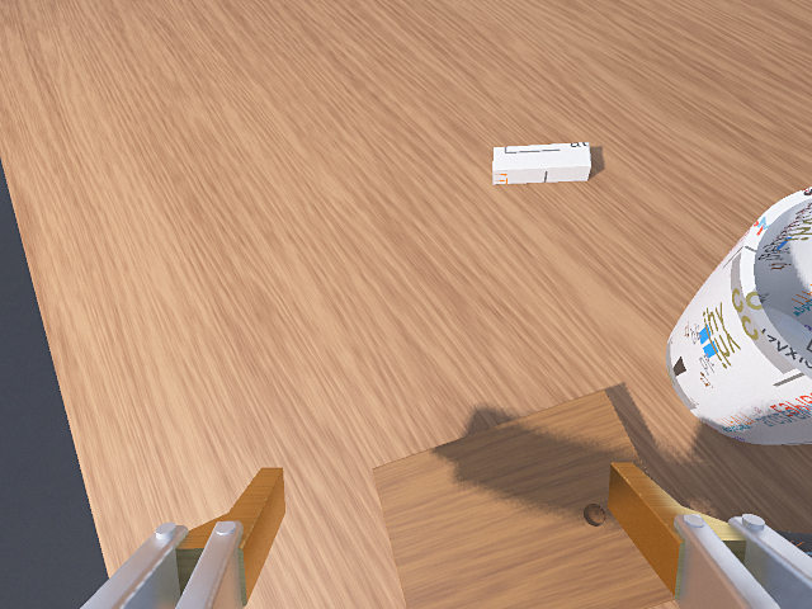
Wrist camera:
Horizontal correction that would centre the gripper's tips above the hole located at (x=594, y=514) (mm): 56
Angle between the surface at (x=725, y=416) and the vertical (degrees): 5
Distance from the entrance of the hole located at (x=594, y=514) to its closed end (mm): 3
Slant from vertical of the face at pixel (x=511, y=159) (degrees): 90
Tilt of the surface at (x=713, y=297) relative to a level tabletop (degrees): 89
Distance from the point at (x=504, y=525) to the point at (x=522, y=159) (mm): 202
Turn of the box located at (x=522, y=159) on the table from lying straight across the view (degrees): 6
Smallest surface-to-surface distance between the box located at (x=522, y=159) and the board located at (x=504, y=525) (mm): 133
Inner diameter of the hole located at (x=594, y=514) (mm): 9
